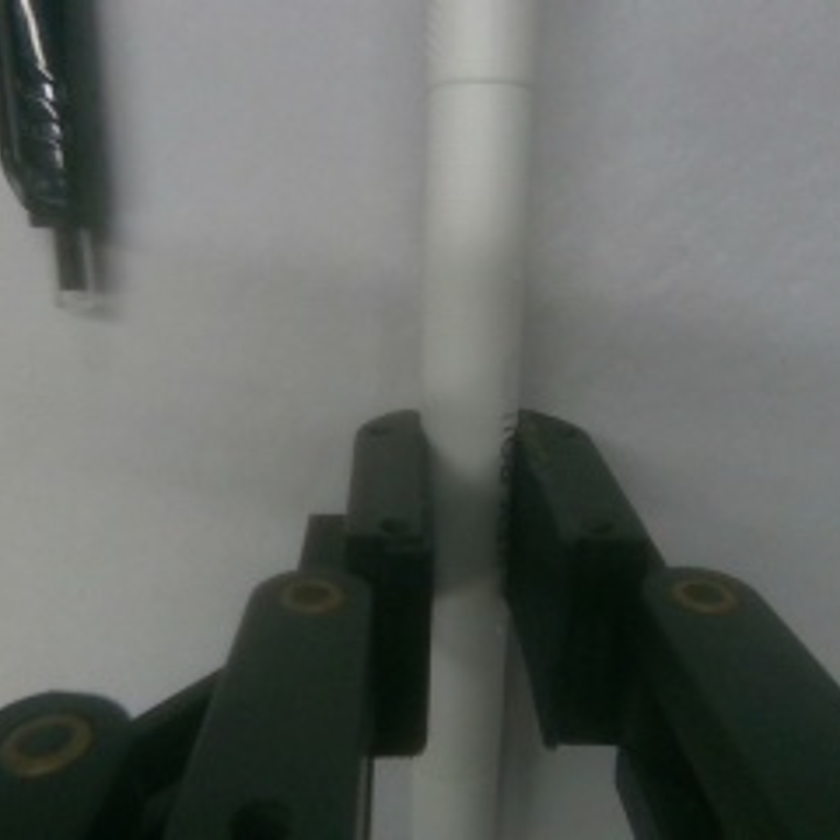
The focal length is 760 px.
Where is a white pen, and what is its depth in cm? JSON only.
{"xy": [470, 264], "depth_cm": 8.4}
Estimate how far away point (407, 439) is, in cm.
9.1
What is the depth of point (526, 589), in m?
0.083
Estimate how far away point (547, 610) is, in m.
0.076
